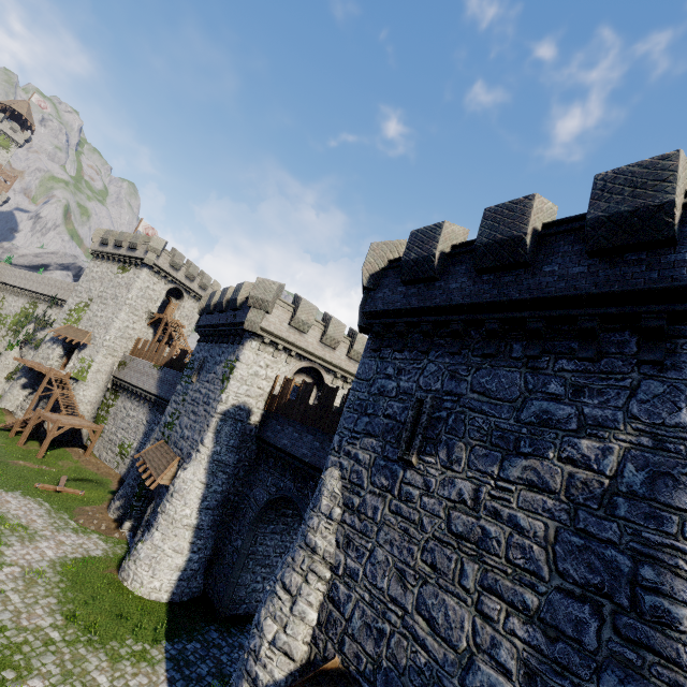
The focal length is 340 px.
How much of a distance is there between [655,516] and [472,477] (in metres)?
3.02

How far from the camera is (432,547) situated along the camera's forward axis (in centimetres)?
762

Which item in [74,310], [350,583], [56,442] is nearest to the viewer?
[350,583]

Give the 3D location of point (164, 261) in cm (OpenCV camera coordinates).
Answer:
(-2062, -947, 3962)

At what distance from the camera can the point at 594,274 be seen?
7039 millimetres

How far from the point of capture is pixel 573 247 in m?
7.59

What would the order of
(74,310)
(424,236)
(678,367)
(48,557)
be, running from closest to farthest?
(678,367) → (424,236) → (48,557) → (74,310)

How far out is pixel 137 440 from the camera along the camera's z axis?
101 feet

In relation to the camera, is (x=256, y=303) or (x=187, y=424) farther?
(x=187, y=424)

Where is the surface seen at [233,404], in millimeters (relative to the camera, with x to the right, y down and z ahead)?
(-6281, 3462, 19609)

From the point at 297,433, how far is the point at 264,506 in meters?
4.12

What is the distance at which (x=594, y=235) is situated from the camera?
697 cm

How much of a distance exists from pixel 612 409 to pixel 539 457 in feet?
5.17

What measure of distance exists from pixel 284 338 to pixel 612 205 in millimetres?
16946

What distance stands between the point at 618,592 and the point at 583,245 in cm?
641

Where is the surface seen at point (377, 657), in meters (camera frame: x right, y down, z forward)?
(0.74, 6.87, 7.51)

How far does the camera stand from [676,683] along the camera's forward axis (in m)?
4.59

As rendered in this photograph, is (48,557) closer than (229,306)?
Yes

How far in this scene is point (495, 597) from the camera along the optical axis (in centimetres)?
642

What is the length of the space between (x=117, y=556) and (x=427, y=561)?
1949cm

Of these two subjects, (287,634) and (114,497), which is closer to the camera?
(287,634)

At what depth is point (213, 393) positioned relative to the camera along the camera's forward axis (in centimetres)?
2066

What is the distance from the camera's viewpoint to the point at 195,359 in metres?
26.0
